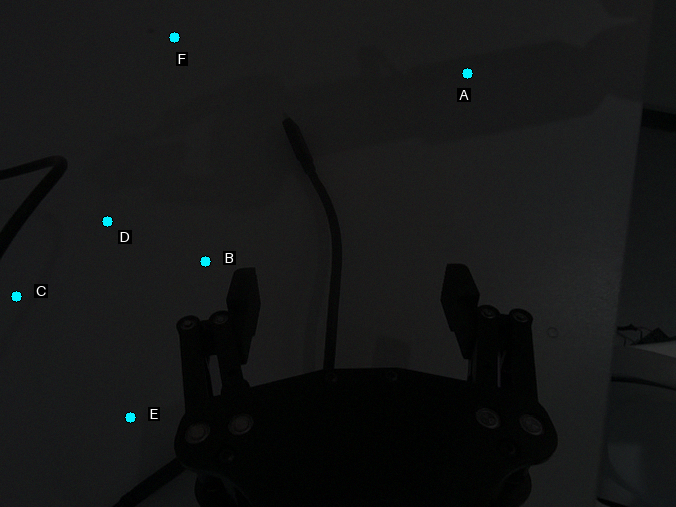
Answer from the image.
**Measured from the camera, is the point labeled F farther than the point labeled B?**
yes

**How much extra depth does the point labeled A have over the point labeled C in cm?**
3.9 centimeters.

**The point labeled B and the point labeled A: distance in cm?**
The distance is about 19.6 centimeters.

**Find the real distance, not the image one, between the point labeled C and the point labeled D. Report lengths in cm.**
Around 6.0 centimeters.

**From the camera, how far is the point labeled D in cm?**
The point labeled D sits about 23.8 centimeters away.

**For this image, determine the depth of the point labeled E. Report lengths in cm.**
That's 19.2 centimeters.

